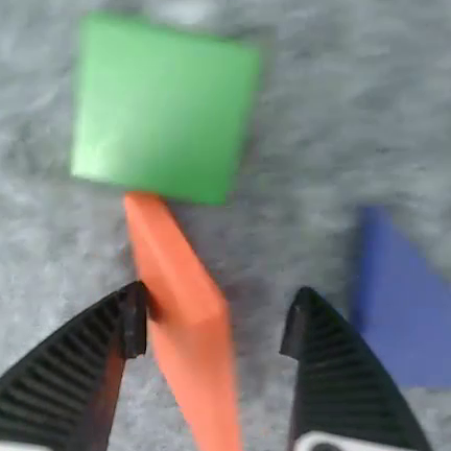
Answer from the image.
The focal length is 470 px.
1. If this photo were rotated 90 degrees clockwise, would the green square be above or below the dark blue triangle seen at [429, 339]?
above
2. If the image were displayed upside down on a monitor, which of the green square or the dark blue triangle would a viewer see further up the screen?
the dark blue triangle
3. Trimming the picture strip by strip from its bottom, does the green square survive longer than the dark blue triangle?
yes
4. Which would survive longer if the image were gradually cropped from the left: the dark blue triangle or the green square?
the dark blue triangle
